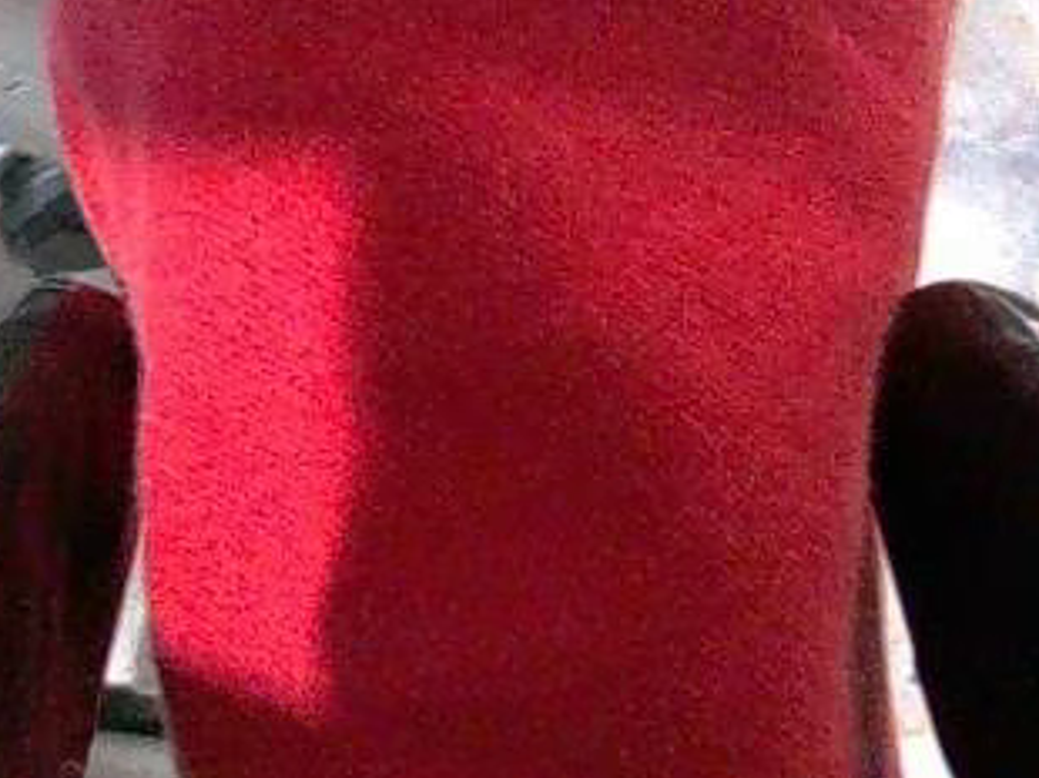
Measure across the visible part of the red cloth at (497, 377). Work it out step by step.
Actual size ≈ 4.1 cm
Opposite edges: (145, 373), (868, 382)
Apparent size = √((868 - 145)² + (382 - 373)²) = 723 px
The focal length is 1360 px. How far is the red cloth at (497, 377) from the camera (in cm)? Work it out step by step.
Depth = focal length × actual size / apparent size = 1360 × 4.1 / 723 = 7.7 cm
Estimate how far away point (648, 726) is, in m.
0.072
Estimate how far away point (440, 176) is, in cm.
7.5
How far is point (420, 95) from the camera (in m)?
0.075
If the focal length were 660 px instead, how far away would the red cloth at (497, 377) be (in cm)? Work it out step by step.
Depth = focal length × actual size / apparent size = 660 × 4.1 / 723 = 3.7 cm
